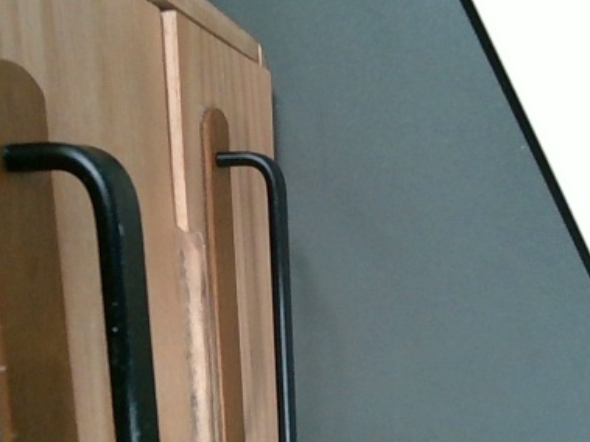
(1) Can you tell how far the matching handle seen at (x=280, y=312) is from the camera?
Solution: around 29.0 centimeters
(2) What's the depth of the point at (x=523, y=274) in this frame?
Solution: around 39.4 centimeters
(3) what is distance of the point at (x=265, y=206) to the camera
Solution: around 37.6 centimeters
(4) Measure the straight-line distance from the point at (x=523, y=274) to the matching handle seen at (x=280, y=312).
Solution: around 18.8 centimeters
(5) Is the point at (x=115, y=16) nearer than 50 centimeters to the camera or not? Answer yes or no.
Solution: yes
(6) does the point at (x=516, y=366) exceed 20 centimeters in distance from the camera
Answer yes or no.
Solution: yes
